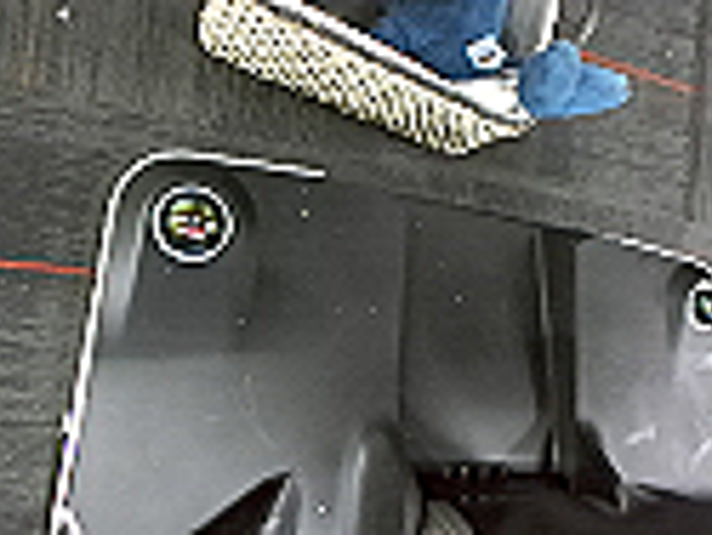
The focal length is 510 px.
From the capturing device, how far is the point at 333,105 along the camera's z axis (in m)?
0.693

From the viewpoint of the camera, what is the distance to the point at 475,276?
0.509 metres

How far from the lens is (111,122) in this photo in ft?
1.975

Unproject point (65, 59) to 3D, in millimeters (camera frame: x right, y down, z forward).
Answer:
(-328, -235, 585)

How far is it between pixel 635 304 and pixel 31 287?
659 millimetres

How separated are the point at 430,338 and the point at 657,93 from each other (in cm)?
77.5

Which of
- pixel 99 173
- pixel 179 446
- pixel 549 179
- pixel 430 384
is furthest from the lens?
pixel 549 179

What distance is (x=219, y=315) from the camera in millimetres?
373

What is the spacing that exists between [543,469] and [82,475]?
1.306 ft

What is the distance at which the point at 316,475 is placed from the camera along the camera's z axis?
1.276ft

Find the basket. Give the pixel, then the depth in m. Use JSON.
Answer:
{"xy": [361, 76], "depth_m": 0.591}

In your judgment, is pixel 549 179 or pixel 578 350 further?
pixel 549 179

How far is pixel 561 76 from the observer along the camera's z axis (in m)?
0.484

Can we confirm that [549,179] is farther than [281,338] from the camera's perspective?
Yes

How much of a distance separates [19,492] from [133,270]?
1.297 feet

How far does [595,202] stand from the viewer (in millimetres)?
880

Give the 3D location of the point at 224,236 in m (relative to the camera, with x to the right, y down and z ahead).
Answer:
(-0.096, -0.023, 0.379)

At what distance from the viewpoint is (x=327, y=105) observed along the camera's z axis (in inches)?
27.63
